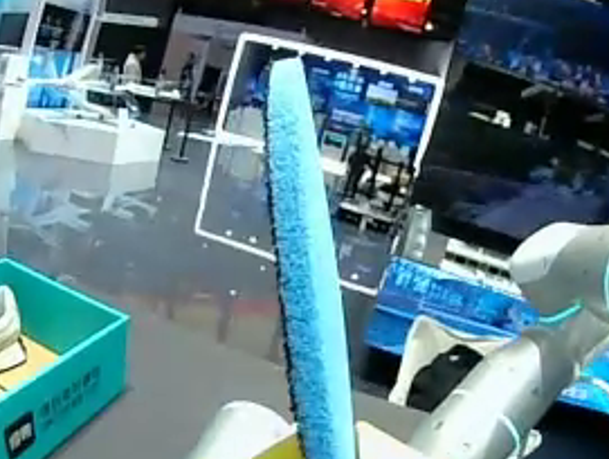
[request] Is point (x=419, y=361) at a shallower depth than point (x=115, y=19)?
a: No
b: Yes
[reply] b: Yes
[request] Is point (x=129, y=282) at a shallower depth than point (x=526, y=113)?
a: No
b: Yes
[reply] a: No
[request] Is point (x=282, y=403) at a shallower depth than point (x=569, y=185)?
a: No
b: Yes
[reply] b: Yes
[request] Work out how far point (x=508, y=93) is from the camera's viewpoint.
a: 3.1 ft
b: 6.8 ft
c: 1.4 ft
[reply] b: 6.8 ft
[request] Find the real distance, not the image one, between point (x=115, y=19) and point (x=419, y=361).
a: 13.4 ft
b: 8.1 ft
c: 22.2 ft
d: 4.9 ft
[reply] c: 22.2 ft
[request] Say how far point (x=282, y=403) is from point (x=129, y=282).
a: 4.6 ft
b: 8.6 ft
c: 29.3 ft
d: 15.8 ft
[reply] b: 8.6 ft
